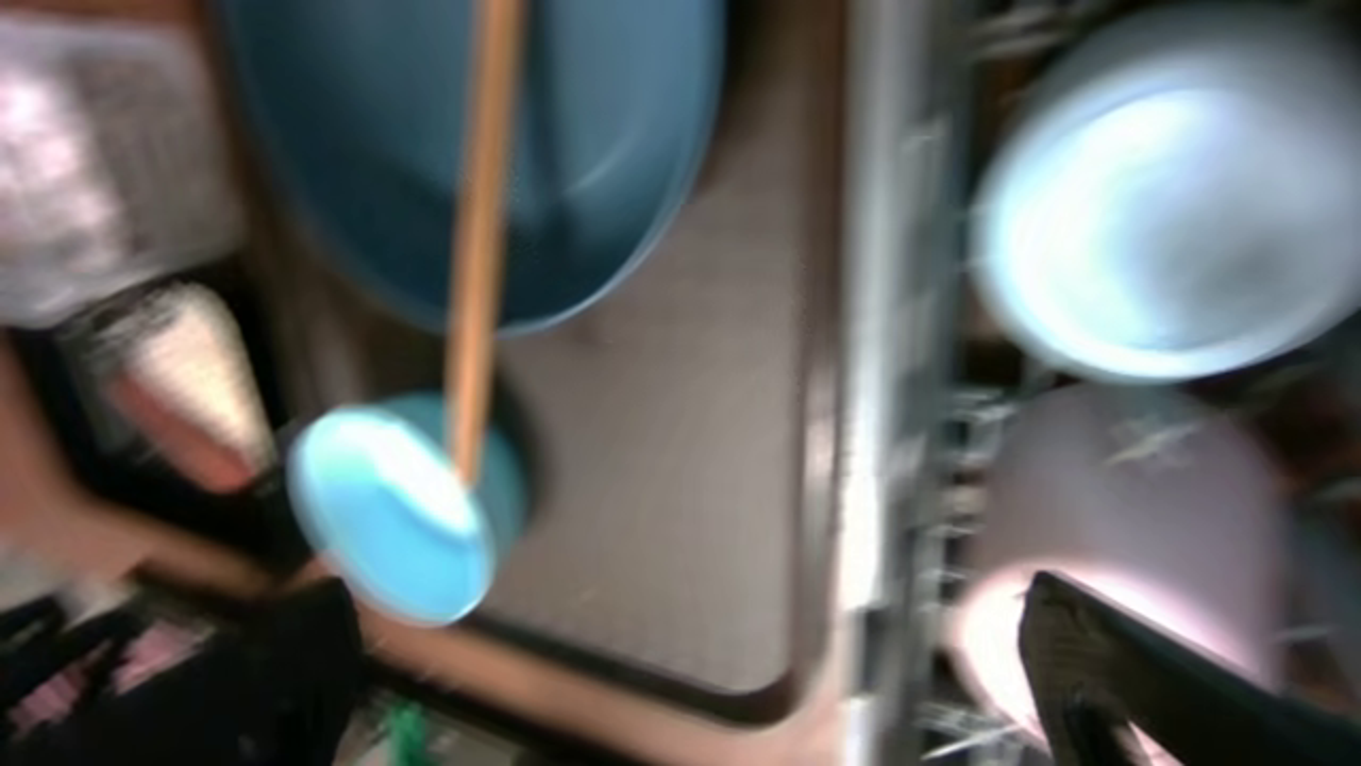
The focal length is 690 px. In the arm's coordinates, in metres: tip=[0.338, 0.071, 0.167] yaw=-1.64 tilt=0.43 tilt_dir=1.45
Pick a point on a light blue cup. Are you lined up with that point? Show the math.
Light blue cup: pixel (413, 535)
Spot straight below the gripper: (884, 299)
Gap right in the picture ≈ -0.239 m
Gap up in the picture ≈ -0.166 m
Picture right, in the arm's axes = (cos(yaw), sin(yaw)) = (cos(-1.64), sin(-1.64)) = (-0.069, -0.998)
Picture up, in the arm's axes = (-sin(yaw), cos(yaw)) = (0.998, -0.069)
Move = gap right * picture right + gap up * picture up = -0.239 * (-0.069, -0.998) + (-0.166) * (0.998, -0.069) = (-0.149, 0.250) m
New position = tip + move = (0.338, 0.071) + (-0.149, 0.250) = (0.189, 0.321) m
Length of the move = sqrt((-0.149)^2 + 0.250^2) = 0.291 m
Lined up (within 0.02 m)? 0.291 >= 0.02, so no
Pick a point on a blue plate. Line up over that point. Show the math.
Blue plate: pixel (351, 64)
Spot straight below the gripper: (884, 299)
Gap right in the picture ≈ -0.225 m
Gap up in the picture ≈ 0.078 m
Picture right, in the arm's axes = (cos(yaw), sin(yaw)) = (cos(-1.64), sin(-1.64)) = (-0.069, -0.998)
Picture up, in the arm's axes = (-sin(yaw), cos(yaw)) = (0.998, -0.069)
Move = gap right * picture right + gap up * picture up = -0.225 * (-0.069, -0.998) + 0.078 * (0.998, -0.069) = (0.093, 0.219) m
New position = tip + move = (0.338, 0.071) + (0.093, 0.219) = (0.431, 0.290) m
Length of the move = sqrt(0.093^2 + 0.219^2) = 0.238 m
Lined up before moving (within 0.02 m)? 0.238 >= 0.02, so no
